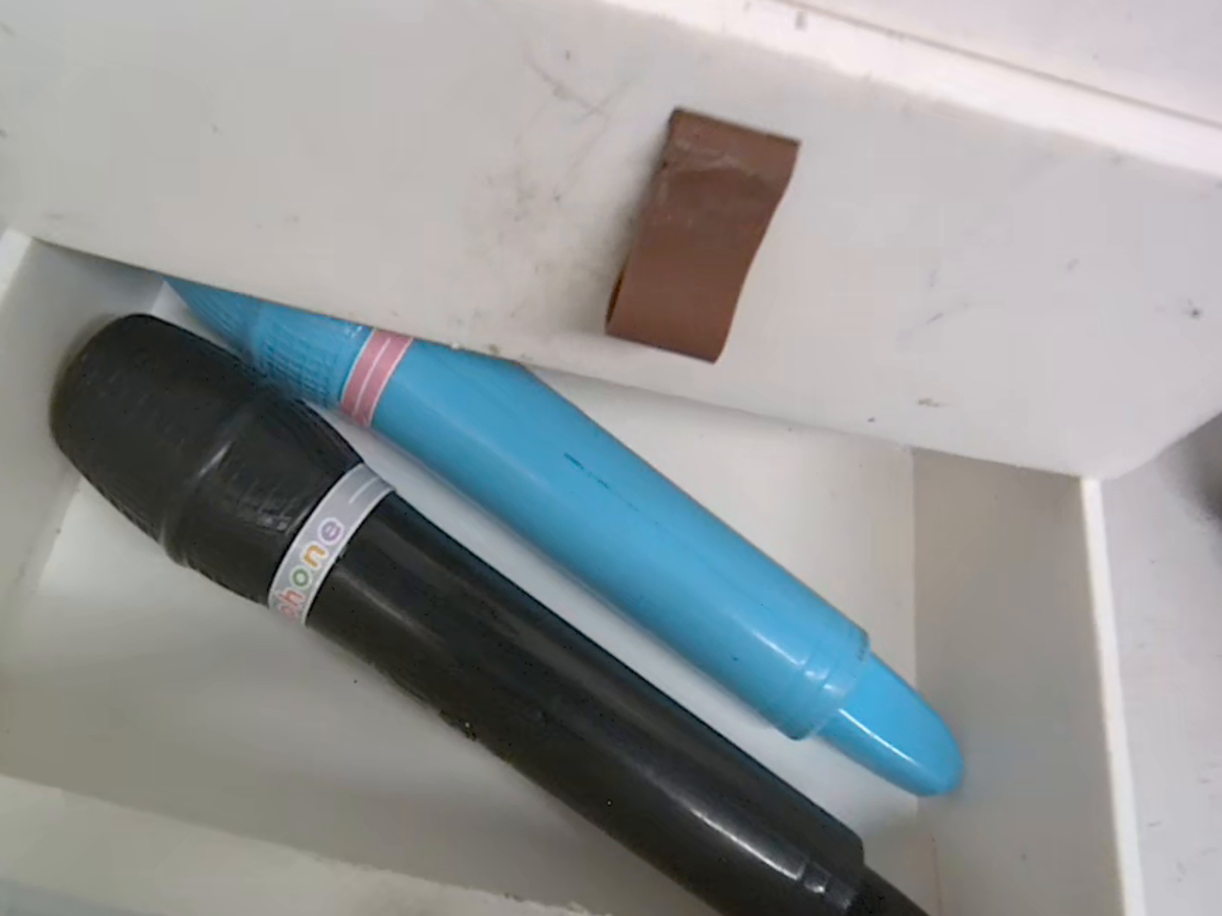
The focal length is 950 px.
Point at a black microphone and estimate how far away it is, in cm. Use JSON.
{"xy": [452, 644], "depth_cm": 20.5}
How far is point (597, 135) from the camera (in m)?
0.146
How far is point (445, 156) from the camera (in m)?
0.152
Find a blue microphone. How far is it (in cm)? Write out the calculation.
Location: (568, 482)
Edges: (546, 558), (625, 445)
Span in the image = √((625 - 546)² + (558 - 445)²) = 138 px
Physical span ≈ 3.2 cm
Distance = focal length × physical span / span in the image = 950 × 3.2 / 138 = 22.0 cm
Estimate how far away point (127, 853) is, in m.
0.145
